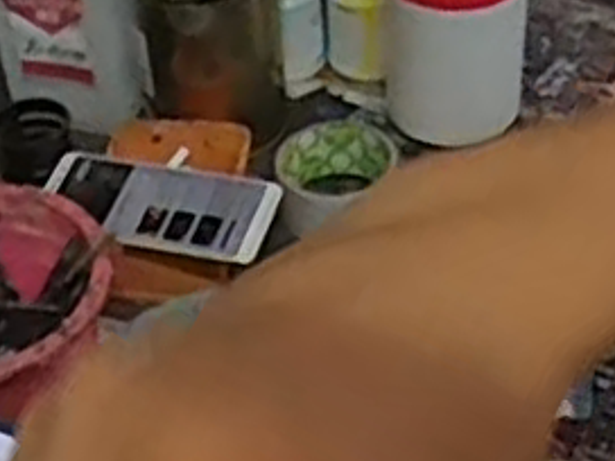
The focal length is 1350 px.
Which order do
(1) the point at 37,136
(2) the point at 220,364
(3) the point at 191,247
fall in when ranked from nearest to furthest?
1. (2) the point at 220,364
2. (3) the point at 191,247
3. (1) the point at 37,136

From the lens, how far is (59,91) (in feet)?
3.44

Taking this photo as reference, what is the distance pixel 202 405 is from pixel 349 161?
2.724 feet

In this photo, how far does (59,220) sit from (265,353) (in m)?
0.64

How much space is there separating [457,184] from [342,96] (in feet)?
2.81

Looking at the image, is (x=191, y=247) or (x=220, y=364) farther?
(x=191, y=247)

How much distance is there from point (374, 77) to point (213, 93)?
15.4 cm

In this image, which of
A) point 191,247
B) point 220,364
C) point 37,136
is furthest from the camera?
point 37,136

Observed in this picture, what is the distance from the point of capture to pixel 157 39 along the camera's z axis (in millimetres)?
995

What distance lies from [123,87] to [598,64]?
1.234 feet

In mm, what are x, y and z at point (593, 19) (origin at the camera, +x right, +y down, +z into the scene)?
(236, -174, 1135)

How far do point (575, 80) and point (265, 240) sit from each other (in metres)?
0.33

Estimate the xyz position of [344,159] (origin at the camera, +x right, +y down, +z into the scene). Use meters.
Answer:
(0.028, -0.052, 1.007)

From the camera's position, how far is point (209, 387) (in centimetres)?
18.3

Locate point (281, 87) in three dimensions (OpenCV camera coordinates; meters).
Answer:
(-0.020, -0.112, 1.074)

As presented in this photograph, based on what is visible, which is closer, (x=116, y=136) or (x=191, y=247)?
(x=191, y=247)

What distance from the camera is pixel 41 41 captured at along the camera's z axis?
102.0 cm

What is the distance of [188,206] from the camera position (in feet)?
2.94

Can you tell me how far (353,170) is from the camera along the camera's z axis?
3.319 feet

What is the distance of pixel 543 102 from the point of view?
1078 millimetres

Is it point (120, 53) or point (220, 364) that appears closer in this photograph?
point (220, 364)

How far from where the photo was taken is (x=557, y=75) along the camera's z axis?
1.08 meters

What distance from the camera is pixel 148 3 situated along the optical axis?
0.97 m
